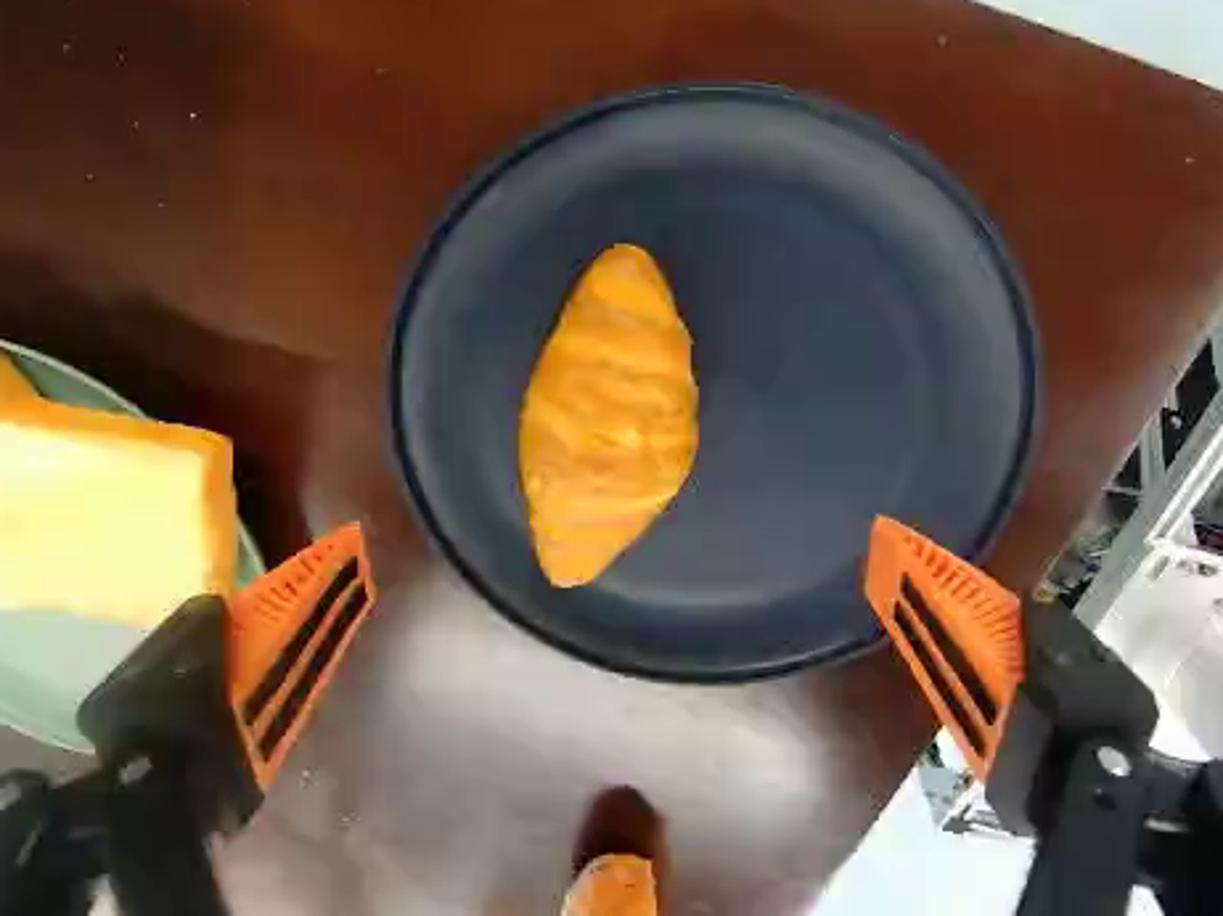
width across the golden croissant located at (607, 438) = 6.3 centimetres.
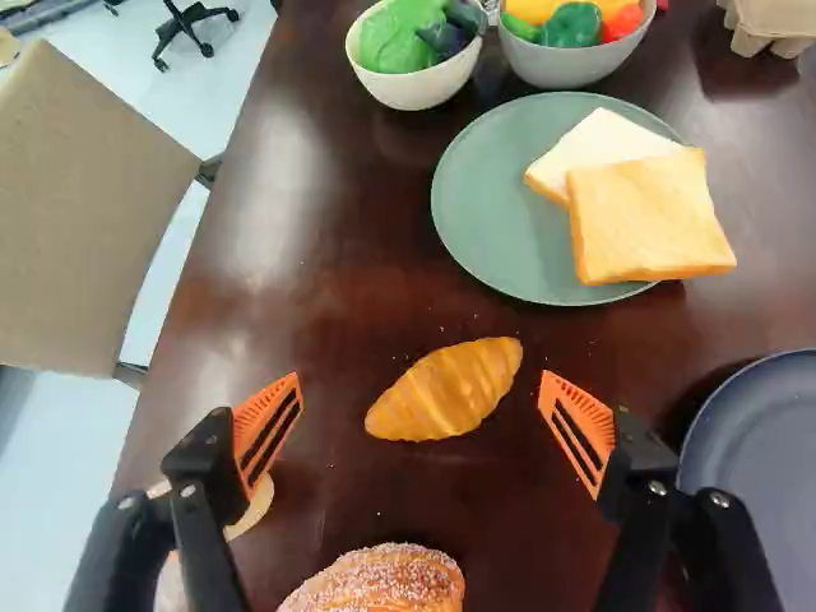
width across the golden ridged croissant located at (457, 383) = 6.6 centimetres.
